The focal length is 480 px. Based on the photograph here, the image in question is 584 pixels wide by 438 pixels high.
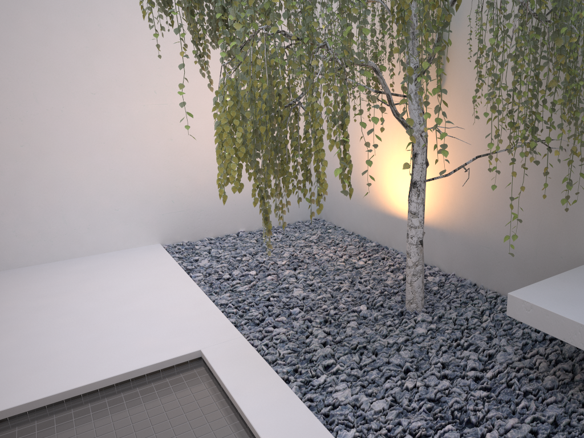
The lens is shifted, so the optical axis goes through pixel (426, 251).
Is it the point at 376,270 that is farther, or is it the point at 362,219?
the point at 362,219

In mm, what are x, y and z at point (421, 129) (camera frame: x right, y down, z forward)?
(-40, -645, 2530)

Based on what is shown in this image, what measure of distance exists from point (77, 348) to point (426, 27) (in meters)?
2.28

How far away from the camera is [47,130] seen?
343 centimetres

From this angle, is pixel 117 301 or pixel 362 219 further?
pixel 362 219

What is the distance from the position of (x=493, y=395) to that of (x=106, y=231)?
135 inches

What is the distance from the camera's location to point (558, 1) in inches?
67.4

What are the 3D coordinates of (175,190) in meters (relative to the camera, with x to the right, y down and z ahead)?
(-2.13, -0.52, 4.04)

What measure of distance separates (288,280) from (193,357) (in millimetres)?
1026

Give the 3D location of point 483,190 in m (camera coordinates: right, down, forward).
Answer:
(0.35, -0.38, 3.00)

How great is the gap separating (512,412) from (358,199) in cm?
272

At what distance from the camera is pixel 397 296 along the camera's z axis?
3027 mm

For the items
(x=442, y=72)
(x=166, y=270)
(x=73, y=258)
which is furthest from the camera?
(x=73, y=258)

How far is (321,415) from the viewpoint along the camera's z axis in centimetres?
192

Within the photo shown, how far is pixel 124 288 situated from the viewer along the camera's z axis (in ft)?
10.3

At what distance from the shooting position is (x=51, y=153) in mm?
3472

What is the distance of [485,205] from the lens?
3018mm

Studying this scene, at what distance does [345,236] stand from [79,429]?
103 inches

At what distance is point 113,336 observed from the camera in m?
2.51

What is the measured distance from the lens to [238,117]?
160 centimetres

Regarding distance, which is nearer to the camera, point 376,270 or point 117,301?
point 117,301

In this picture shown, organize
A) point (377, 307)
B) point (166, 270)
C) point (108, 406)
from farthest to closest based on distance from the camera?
1. point (166, 270)
2. point (377, 307)
3. point (108, 406)

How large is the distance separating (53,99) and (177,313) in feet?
6.56
